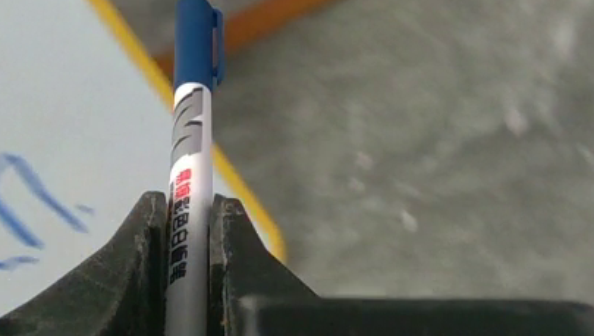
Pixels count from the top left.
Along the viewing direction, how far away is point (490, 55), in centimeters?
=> About 35 cm.
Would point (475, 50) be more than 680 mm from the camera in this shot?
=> Nope.
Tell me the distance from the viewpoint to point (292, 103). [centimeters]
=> About 36 cm.
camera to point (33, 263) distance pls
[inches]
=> About 10 in.
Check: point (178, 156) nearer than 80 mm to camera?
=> Nope.
